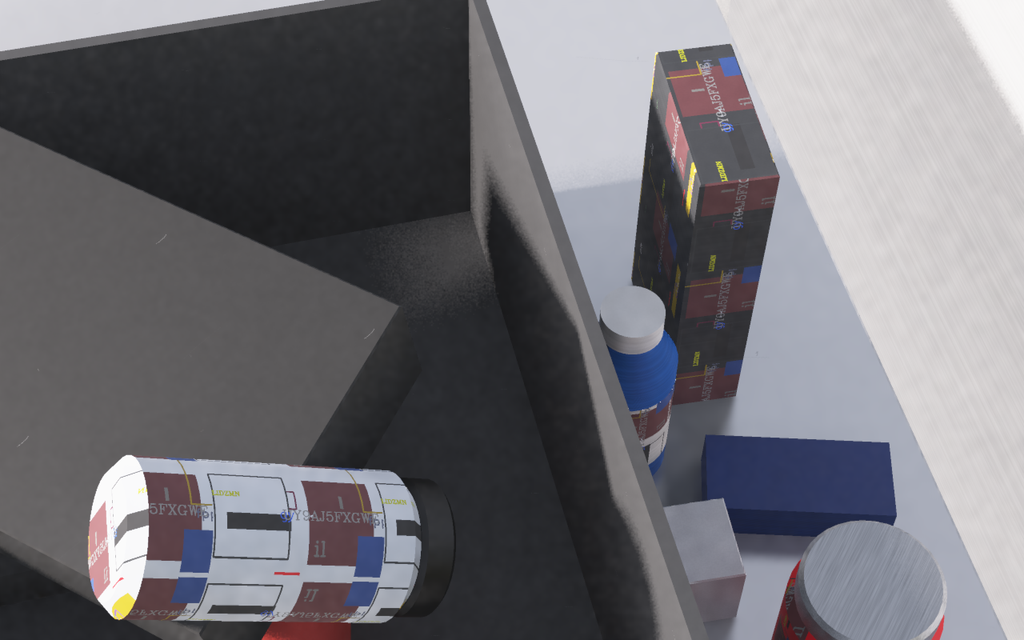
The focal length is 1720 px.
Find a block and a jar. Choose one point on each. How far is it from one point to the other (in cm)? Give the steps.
Block: pixel (798, 482), depth ≈ 84.3 cm
Jar: pixel (267, 542), depth ≈ 63.5 cm
Difference across the image ≈ 23.0 cm
Depth difference = 84.3 - 63.5 = 20.8 cm
Distance = sqrt(difference across the image^2 + depth difference^2) = sqrt(23.0^2 + 20.8^2) = 31.0 cm
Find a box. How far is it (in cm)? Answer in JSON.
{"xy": [704, 214], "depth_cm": 77.7}
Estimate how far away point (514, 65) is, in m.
1.049
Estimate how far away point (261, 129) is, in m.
0.883
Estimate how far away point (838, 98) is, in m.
1.458
